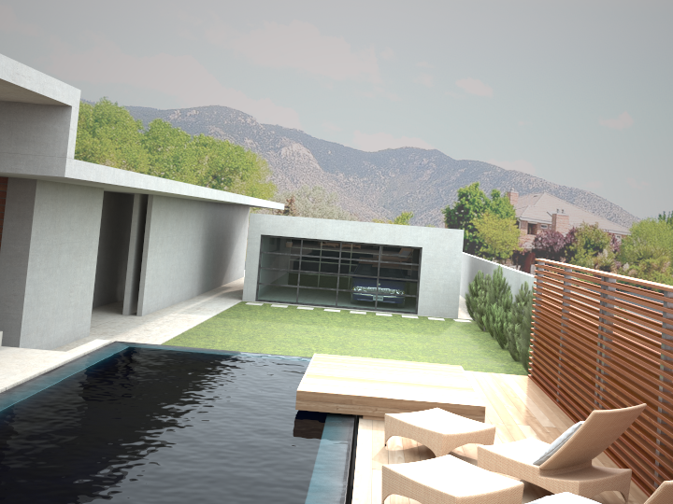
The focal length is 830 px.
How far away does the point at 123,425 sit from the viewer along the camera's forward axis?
26.4 feet

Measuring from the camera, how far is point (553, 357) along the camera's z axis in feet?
35.4

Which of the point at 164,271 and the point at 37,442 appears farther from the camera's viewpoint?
the point at 164,271

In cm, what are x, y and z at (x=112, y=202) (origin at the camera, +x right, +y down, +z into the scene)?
(-593, -134, 2200)

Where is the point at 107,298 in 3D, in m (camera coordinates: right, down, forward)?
(-6.12, 1.21, 22.43)

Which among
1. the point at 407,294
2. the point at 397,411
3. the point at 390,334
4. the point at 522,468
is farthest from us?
the point at 407,294

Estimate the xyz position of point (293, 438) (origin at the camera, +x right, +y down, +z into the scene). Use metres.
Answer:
(-0.41, 1.74, 8.04)

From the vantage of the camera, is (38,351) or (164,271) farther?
(164,271)

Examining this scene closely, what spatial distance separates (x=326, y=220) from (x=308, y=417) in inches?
692

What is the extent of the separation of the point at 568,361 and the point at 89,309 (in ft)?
33.3

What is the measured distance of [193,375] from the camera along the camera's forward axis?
1062cm

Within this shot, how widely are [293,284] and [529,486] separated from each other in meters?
19.7

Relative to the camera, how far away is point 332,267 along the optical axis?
26.4 m

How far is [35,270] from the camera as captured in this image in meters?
13.8

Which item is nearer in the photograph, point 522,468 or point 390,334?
point 522,468

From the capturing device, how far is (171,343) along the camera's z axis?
54.9ft

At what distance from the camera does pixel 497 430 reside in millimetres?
8915

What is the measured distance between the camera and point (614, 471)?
671cm

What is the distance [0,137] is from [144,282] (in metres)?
10.1

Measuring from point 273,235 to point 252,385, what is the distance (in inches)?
643

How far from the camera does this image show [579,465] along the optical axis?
6901 mm

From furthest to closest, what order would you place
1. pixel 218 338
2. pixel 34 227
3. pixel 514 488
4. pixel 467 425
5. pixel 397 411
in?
pixel 218 338 → pixel 34 227 → pixel 397 411 → pixel 467 425 → pixel 514 488

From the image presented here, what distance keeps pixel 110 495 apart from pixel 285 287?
20380mm
